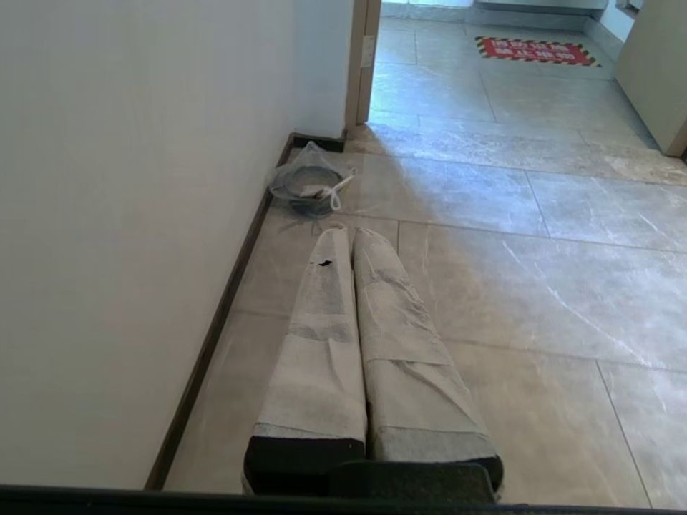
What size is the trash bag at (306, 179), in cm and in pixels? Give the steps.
Physical size ≈ 19.3 cm
Endpoints: (287, 164), (340, 207)
Apparent size = √((340 − 287)² + (207 − 164)²) = 68 px
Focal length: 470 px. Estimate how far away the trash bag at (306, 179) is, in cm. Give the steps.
Distance from the camera = focal length × physical size ÷ apparent size = 470 × 19.3 ÷ 68 = 133.4 cm
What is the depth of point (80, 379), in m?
0.493
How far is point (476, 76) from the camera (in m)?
2.213
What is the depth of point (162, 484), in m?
0.739
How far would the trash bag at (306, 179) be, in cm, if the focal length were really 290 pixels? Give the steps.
Distance from the camera = focal length × physical size ÷ apparent size = 290 × 19.3 ÷ 68 = 82.3 cm
